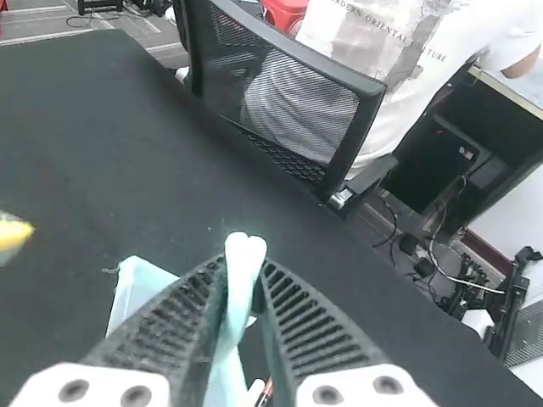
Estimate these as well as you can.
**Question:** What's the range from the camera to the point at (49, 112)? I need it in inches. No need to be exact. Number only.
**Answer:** 22

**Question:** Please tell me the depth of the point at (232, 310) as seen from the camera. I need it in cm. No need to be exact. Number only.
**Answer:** 12

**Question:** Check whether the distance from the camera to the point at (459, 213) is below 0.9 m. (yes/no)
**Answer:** No.

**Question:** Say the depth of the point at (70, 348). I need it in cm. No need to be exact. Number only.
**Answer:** 37

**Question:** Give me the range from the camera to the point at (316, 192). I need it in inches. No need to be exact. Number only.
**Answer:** 32

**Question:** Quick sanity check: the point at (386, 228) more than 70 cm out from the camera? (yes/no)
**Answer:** Yes.

